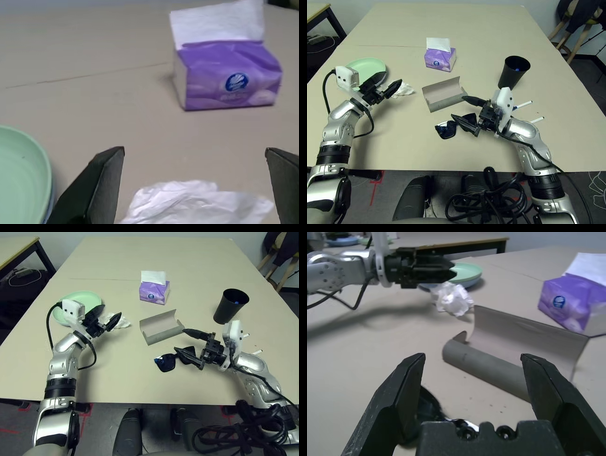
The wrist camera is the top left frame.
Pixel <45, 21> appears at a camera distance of 72 centimetres.
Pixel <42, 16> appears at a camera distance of 77 centimetres.
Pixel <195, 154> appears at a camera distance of 24 centimetres.
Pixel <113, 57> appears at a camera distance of 47 centimetres.
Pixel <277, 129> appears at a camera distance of 27 centimetres.
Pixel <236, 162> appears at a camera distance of 23 centimetres.
